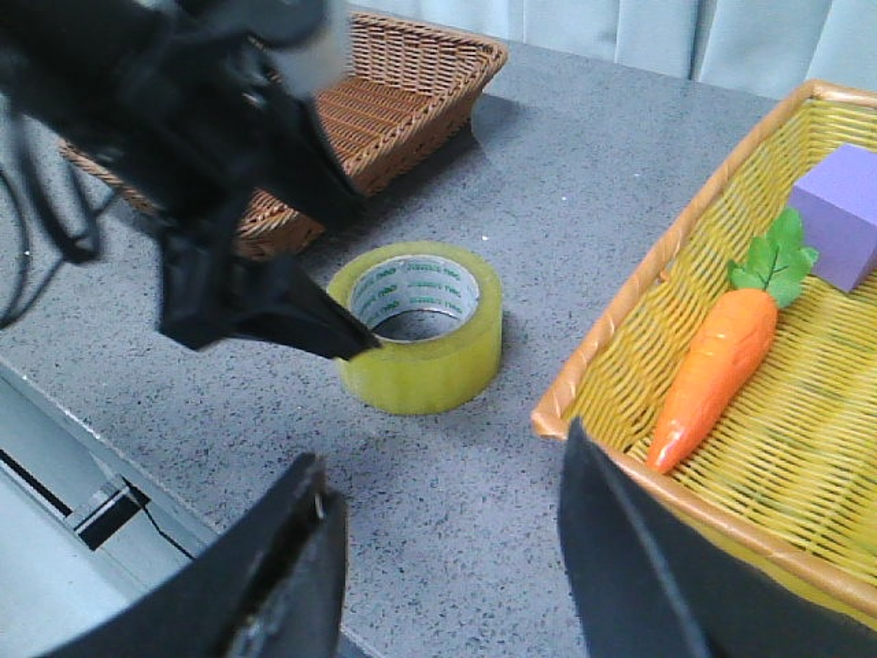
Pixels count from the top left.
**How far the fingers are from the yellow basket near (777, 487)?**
297 mm.

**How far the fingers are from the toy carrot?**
311 mm.

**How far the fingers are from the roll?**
268 mm.

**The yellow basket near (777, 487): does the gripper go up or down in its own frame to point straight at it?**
Down.

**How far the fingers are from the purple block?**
401 mm.

